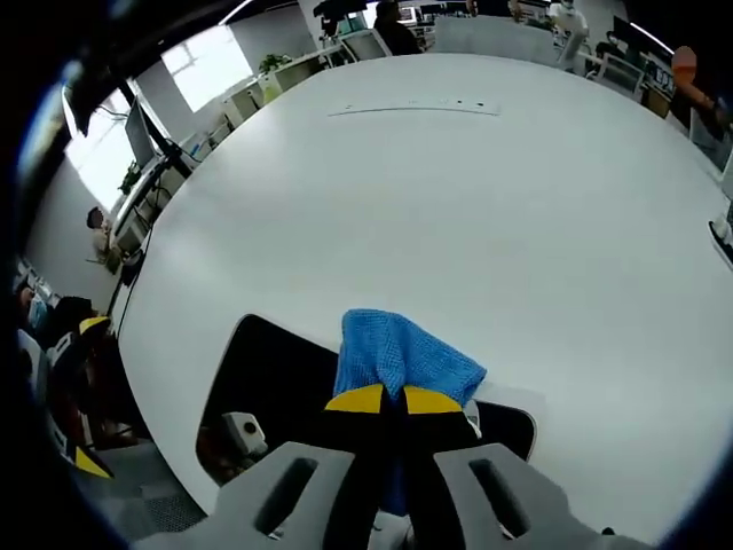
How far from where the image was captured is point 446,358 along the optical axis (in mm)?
115

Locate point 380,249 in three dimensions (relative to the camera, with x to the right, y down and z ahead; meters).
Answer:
(0.001, -0.023, 0.187)

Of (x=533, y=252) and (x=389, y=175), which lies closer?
(x=533, y=252)

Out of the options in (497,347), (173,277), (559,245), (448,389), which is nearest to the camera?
(448,389)

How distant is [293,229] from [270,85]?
4015mm

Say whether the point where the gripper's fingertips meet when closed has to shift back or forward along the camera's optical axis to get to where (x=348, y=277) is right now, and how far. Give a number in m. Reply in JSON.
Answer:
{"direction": "forward", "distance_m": 0.053}

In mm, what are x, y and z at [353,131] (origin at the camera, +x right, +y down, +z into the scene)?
(-38, -216, 303)

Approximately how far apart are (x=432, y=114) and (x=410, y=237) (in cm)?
24.1

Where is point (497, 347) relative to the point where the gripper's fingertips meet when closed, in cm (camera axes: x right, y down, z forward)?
(6.1, -1.3, 0.4)

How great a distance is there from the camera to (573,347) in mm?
116

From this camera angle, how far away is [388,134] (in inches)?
10.83

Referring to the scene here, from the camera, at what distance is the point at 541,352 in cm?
12.2

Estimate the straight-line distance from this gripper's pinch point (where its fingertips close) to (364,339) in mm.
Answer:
29

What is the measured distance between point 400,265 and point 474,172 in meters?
0.127

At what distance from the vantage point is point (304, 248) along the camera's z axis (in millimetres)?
207

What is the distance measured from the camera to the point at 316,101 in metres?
0.445

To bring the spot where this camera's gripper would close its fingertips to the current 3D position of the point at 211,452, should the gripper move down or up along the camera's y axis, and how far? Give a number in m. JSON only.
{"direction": "down", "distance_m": 0.091}

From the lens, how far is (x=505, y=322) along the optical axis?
13.8 cm

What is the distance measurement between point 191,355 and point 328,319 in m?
0.162

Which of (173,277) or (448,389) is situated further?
(173,277)

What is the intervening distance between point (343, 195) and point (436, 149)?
0.118 m

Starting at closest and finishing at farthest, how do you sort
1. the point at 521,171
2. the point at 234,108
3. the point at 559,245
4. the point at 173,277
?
1. the point at 559,245
2. the point at 521,171
3. the point at 173,277
4. the point at 234,108

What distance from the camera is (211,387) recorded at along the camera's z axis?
0.156 m

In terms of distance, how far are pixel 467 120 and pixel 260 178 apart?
306 millimetres

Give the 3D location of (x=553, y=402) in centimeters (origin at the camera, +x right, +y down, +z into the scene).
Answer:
(10.7, 7.6, 10.4)

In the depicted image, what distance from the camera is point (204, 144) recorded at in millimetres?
3210

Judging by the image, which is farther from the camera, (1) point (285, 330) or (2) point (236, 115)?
(2) point (236, 115)
